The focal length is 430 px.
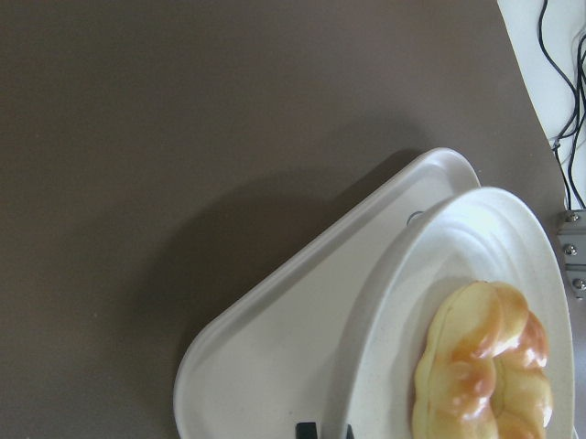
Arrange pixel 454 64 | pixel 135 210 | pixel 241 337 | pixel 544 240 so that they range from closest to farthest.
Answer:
pixel 135 210, pixel 241 337, pixel 544 240, pixel 454 64

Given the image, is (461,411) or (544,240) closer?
(461,411)

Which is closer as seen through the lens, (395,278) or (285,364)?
(395,278)

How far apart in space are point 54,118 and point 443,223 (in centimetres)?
17.5

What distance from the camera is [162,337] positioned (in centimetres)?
17.4

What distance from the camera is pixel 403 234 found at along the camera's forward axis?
0.195 m

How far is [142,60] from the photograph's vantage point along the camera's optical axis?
6.87 inches

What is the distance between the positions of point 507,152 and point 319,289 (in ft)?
0.637

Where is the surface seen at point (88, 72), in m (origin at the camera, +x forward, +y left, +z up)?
(0.163, 0.079, 0.057)

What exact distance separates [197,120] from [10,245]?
0.086 meters

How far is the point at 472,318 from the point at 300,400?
0.296 ft

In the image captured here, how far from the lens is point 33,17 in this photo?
0.154 meters

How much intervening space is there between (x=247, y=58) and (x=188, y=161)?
0.059m

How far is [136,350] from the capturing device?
168 mm

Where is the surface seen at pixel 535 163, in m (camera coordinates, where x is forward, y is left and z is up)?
(0.330, -0.188, 0.046)

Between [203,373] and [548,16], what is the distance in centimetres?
65.0

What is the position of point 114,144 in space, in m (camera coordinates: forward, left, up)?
(0.167, 0.070, 0.030)

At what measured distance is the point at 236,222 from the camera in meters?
0.194

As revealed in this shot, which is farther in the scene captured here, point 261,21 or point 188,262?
point 261,21

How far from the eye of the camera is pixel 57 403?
6.02 inches

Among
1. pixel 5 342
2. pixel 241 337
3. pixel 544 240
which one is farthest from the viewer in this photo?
pixel 544 240

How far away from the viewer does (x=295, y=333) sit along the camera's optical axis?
20.6cm

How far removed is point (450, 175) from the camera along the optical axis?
0.267 meters
